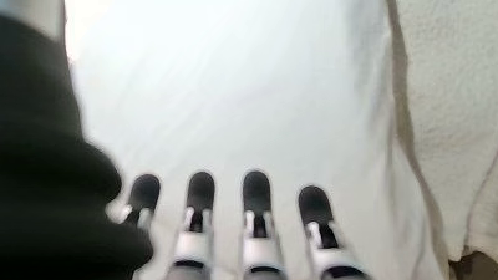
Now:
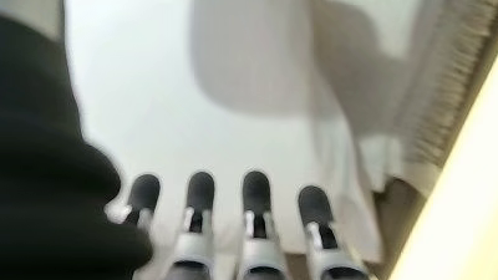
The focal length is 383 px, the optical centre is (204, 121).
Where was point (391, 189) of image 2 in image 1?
[472, 262]
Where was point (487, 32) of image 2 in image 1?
out of view
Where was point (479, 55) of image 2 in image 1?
out of view
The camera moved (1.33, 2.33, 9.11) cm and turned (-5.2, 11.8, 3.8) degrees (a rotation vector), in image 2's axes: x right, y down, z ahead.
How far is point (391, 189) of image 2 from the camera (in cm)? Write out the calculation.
Match in image 1: (472, 262)
Lens distortion: too large to triangulate
Depth ≈ 40.4 cm
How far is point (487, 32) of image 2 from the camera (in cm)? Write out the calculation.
Match in image 1: out of view, so can't triangulate
Depth ≈ 41.6 cm
